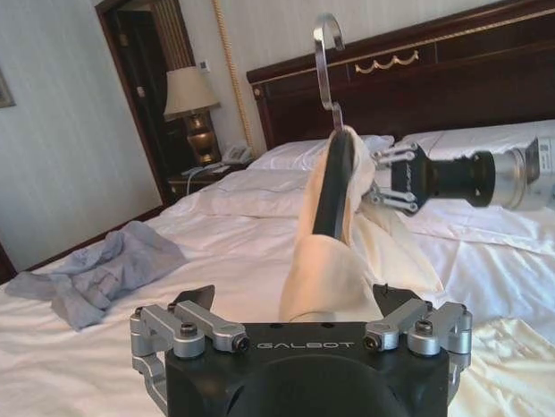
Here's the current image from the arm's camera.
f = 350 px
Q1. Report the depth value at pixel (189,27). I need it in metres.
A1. 2.690 m.

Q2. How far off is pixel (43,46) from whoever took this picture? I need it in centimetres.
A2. 300.5 cm.

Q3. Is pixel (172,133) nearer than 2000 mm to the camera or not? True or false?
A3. False.

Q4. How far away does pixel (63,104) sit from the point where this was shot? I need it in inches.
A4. 123.9 in.

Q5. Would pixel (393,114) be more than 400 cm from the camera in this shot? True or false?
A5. False.

